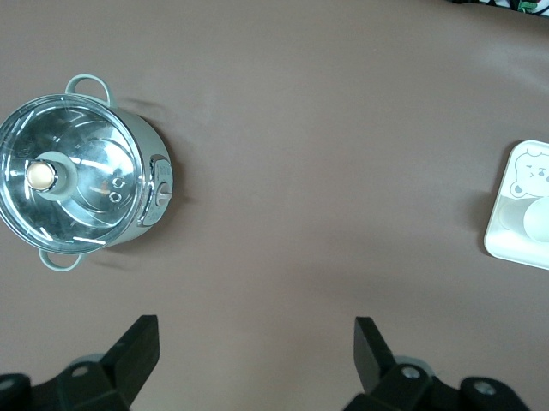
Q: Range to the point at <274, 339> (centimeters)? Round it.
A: 65 cm
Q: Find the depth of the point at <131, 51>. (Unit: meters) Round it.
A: 0.61 m
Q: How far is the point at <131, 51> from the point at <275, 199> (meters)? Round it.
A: 0.38 m
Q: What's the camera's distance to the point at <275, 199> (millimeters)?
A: 626 mm
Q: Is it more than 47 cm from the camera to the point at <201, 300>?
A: yep
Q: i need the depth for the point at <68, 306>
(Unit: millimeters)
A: 660 mm
